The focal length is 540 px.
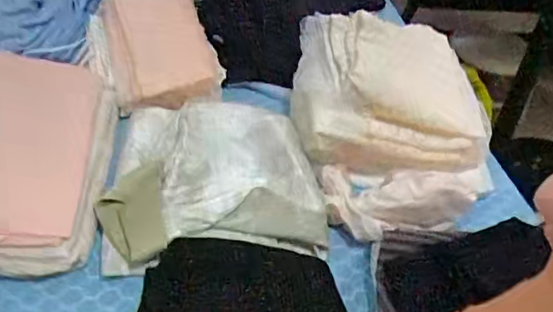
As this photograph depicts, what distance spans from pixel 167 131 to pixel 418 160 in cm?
29.1

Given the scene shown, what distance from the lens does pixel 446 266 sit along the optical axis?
0.492 m

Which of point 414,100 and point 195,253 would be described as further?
point 414,100

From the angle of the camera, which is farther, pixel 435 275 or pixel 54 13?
pixel 54 13

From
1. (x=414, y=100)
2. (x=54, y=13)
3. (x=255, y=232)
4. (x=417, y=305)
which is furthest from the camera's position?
(x=54, y=13)

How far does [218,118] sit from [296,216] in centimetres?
18.2

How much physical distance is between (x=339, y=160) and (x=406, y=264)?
15.9 cm

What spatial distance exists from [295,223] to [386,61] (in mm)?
231

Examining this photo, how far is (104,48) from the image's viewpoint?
69.2 centimetres

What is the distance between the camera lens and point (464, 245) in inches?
19.86

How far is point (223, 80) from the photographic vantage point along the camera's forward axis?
716 mm

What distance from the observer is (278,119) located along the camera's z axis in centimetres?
65.0

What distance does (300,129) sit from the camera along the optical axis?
622 millimetres

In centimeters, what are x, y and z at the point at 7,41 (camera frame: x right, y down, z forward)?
(-34.9, -14.8, 70.3)

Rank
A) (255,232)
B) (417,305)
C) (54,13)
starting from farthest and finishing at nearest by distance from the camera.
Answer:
1. (54,13)
2. (255,232)
3. (417,305)

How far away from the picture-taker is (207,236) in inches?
20.26

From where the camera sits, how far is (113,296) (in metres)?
0.481

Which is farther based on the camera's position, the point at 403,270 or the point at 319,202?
the point at 319,202

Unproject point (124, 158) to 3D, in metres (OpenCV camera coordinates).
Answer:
(-0.169, 0.003, 0.601)

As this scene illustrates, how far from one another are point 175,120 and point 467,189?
0.346 meters

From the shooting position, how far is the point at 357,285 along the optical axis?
0.522m

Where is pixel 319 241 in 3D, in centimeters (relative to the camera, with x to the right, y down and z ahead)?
(4.3, 8.4, 53.4)
